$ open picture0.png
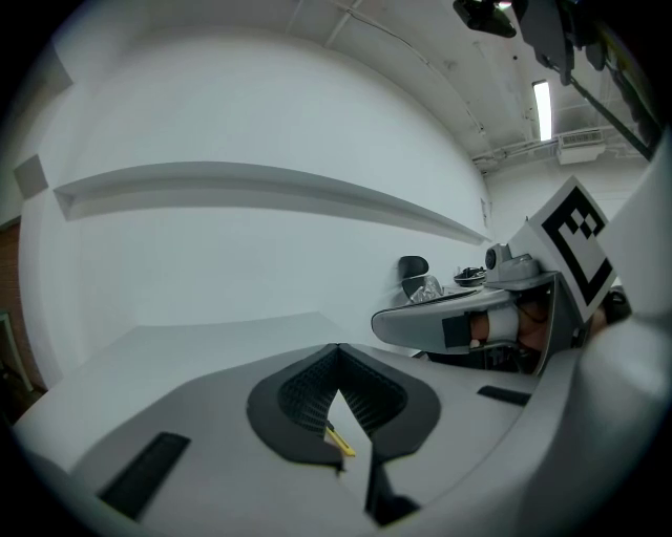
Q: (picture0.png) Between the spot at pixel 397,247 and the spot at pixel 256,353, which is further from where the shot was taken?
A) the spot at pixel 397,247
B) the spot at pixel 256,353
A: A
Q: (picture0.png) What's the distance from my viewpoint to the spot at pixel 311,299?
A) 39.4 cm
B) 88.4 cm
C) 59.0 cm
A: B
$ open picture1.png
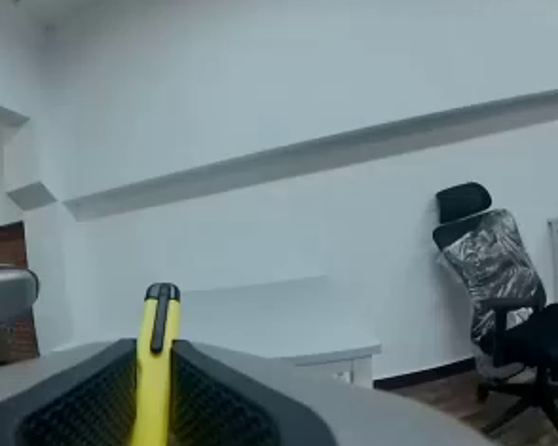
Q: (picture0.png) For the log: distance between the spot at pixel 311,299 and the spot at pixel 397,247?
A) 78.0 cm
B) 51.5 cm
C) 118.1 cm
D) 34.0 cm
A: A
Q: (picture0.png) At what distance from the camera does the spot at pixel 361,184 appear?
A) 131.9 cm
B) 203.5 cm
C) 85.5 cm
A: C
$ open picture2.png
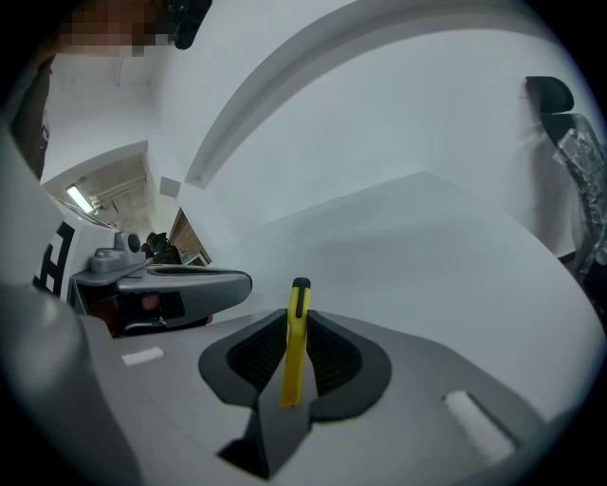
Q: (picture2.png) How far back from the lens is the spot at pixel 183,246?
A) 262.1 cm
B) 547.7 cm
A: A
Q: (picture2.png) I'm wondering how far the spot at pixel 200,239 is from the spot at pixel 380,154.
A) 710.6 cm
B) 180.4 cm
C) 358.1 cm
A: B
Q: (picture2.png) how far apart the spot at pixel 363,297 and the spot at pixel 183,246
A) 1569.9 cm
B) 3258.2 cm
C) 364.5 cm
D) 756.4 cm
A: C
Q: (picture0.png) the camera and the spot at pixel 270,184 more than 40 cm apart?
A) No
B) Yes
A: B
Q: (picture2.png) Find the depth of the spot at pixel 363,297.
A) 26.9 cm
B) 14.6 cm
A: B
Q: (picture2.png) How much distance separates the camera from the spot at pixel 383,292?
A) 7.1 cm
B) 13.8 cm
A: B
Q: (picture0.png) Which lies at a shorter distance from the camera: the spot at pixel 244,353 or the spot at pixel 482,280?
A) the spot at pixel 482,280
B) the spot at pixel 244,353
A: B
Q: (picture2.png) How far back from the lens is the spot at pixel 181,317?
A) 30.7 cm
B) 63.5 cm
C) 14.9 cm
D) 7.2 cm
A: D
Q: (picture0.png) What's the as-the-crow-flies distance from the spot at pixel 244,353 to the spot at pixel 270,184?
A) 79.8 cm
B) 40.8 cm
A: A
